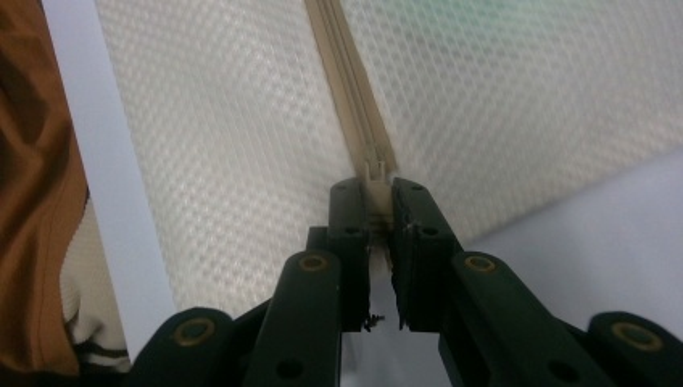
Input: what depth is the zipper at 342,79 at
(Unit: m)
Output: Around 0.127m
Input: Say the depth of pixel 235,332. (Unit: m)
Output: Around 0.060m
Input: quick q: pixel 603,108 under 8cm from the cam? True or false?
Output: False
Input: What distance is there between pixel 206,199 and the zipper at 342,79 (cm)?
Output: Around 6.6cm
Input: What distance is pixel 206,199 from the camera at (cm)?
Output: Around 12.8cm
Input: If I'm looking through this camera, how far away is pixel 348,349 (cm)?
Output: Around 12.3cm
